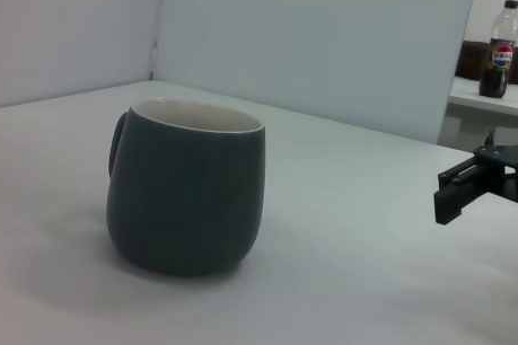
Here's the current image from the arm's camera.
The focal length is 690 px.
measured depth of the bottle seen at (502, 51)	167.1 cm
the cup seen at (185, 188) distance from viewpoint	37.7 cm
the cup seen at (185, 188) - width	9.1 cm
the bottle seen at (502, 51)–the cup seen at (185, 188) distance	146.6 cm
